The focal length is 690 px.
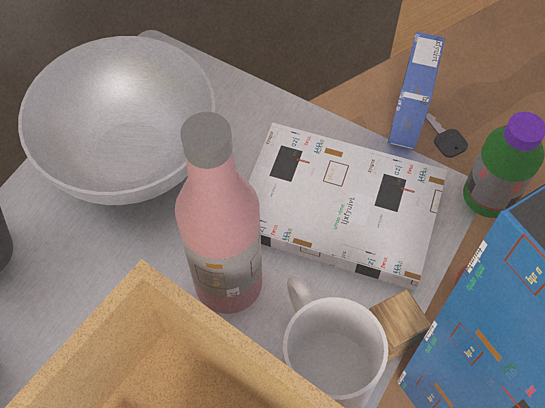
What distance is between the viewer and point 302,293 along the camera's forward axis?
532mm

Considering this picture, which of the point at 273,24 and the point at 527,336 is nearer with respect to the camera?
the point at 527,336

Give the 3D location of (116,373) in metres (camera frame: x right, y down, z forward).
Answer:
(-0.123, 0.133, 0.542)

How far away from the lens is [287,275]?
61.4 centimetres

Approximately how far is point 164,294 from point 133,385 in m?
0.128

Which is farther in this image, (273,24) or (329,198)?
(273,24)

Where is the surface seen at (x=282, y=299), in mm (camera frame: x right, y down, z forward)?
(9, 83, 603)

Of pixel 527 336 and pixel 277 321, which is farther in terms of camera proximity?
pixel 277 321

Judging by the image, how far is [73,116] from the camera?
0.673 metres

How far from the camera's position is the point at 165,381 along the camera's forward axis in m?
0.566

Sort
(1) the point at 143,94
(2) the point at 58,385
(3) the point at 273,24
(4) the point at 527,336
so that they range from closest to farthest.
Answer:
(4) the point at 527,336 → (2) the point at 58,385 → (1) the point at 143,94 → (3) the point at 273,24

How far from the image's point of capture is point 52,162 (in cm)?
63.6

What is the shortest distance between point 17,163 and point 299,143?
545mm

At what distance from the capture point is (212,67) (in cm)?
72.8

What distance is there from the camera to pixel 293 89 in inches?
51.10

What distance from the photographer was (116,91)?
2.258ft

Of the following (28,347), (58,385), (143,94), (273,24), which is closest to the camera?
(58,385)

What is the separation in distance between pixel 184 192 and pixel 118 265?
186 mm

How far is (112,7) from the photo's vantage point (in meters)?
0.895

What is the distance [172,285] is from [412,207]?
0.248 m

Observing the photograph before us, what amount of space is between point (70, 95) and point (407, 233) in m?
0.345

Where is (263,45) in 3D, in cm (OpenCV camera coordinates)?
(-1.4, -26.2, 114.0)

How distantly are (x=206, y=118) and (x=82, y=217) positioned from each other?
274 mm
